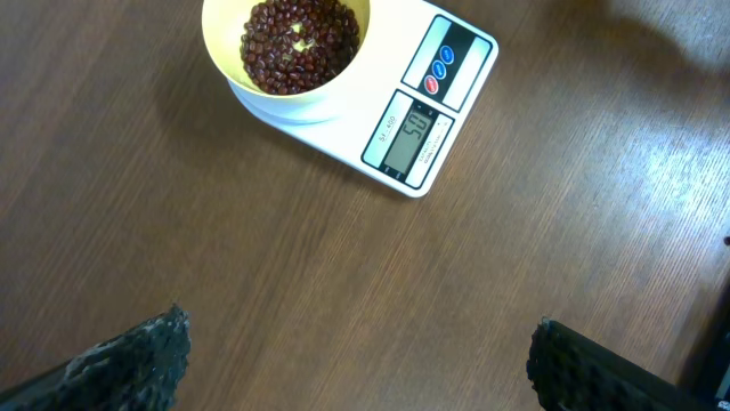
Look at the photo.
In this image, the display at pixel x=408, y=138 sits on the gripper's right.
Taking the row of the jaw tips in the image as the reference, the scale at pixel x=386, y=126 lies above it.
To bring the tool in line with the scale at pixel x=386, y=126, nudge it right.
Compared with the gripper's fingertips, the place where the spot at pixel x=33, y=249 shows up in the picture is higher.
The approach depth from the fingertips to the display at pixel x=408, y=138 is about 229 mm.
